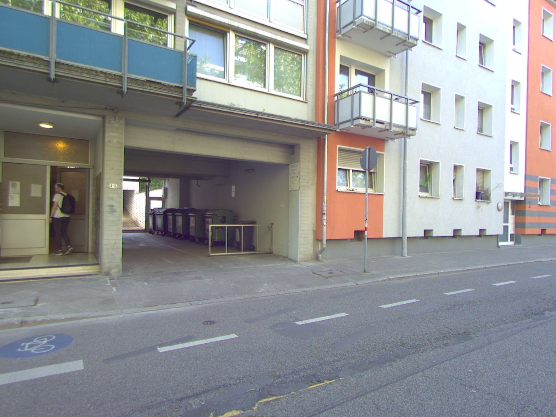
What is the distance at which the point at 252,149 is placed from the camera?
9.87 m

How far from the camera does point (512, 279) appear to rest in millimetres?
8587

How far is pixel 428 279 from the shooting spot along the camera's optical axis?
8285mm

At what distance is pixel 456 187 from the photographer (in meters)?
14.6

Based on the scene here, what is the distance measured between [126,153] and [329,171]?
737 cm

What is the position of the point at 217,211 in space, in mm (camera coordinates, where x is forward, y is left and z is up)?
(13106, 2334, -116)

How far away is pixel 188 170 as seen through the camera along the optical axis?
534 inches

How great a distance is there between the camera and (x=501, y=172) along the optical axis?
53.8 feet

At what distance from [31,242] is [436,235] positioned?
13.8 m

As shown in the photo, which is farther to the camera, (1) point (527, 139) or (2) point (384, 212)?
(1) point (527, 139)

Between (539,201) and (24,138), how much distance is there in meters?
22.5

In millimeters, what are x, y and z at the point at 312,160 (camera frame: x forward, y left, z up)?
(10380, -1040, 1381)

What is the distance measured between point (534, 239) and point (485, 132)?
279 inches

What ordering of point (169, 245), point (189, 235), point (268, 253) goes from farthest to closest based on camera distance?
point (189, 235) > point (169, 245) > point (268, 253)

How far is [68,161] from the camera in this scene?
8.96 meters

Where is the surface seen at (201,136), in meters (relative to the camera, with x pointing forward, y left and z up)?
(8.99, 2.04, 1.84)

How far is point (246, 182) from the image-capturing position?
13080mm

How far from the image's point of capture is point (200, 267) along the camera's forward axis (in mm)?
8454

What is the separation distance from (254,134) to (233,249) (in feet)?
12.0

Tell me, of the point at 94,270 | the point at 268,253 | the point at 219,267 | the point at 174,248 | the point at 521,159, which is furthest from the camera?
the point at 521,159

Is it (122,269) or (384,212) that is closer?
(122,269)

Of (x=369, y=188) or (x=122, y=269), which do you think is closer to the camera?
(x=122, y=269)

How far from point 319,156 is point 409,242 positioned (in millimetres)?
5257
